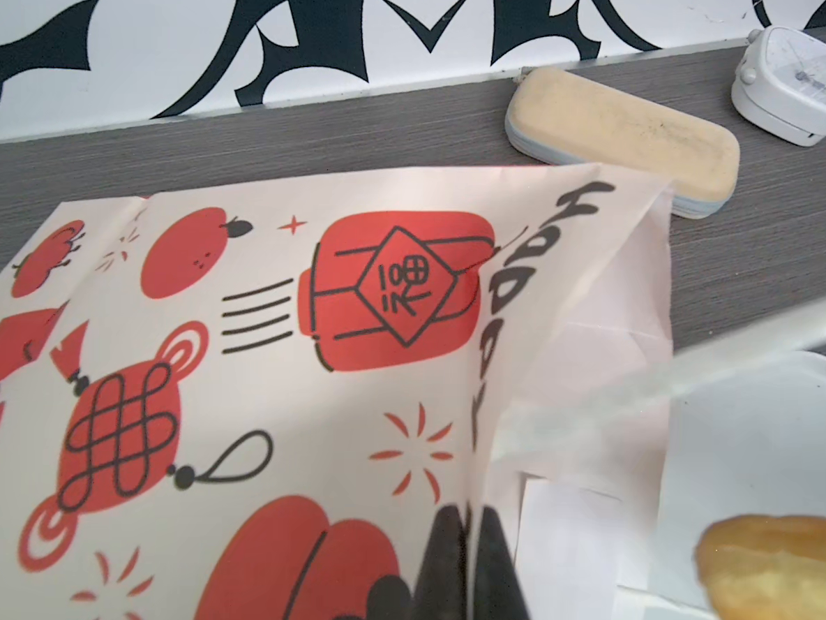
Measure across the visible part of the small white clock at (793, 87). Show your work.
Physical span: about 9.5 cm
Opposite edges: (771, 133), (818, 40)
Span in the image = sqrt((818 - 771)^2 + (133 - 40)^2) = 104 px
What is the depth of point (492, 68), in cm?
47.1
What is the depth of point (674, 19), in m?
0.484
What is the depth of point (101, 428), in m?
0.154
